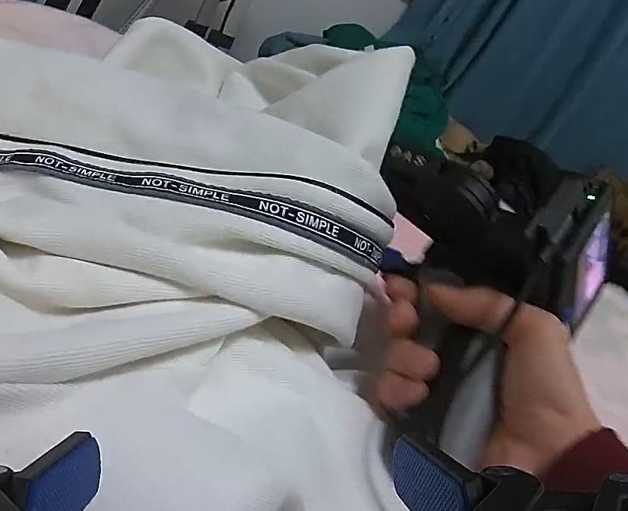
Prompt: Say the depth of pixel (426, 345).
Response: ~28.4 centimetres

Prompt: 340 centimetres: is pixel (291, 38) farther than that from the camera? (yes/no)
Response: no

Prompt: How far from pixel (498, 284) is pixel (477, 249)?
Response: ~2.1 centimetres

